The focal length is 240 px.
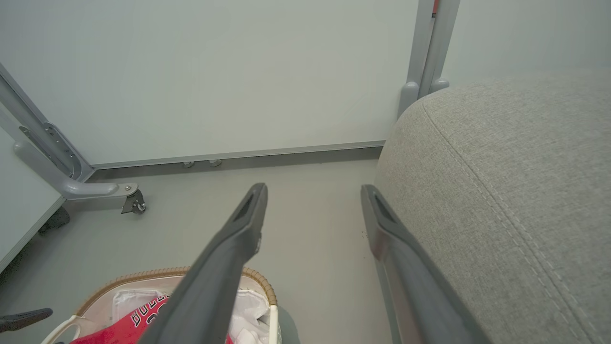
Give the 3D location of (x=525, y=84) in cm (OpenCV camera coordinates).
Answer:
(23.7, -9.3, 24.2)

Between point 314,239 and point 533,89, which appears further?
point 314,239

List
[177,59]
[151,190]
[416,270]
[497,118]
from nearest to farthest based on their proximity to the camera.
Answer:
[416,270] < [497,118] < [177,59] < [151,190]

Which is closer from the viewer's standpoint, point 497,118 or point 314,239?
point 497,118

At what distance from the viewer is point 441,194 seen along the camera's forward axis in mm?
209

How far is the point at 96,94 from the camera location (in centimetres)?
56.1

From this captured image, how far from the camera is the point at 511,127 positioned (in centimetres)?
20.0

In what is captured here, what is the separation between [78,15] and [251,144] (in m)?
0.449

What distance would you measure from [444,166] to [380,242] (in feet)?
0.562

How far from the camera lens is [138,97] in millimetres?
567

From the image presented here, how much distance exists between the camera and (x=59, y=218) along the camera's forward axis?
637mm

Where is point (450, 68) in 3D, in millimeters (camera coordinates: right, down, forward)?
(327, -232, 518)

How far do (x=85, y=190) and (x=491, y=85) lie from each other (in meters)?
0.884

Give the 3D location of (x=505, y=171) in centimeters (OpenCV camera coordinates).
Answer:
(15.4, 0.0, 17.6)

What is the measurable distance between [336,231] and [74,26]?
712mm

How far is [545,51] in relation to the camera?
48.3cm

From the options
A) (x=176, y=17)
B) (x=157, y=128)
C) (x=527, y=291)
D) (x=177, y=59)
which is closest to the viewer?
(x=527, y=291)

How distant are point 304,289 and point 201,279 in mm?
430

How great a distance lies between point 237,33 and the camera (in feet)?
1.563

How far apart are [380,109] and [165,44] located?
50.9 cm

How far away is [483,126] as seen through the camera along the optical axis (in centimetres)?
21.3

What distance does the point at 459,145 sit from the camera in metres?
0.216

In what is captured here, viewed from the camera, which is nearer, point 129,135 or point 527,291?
point 527,291
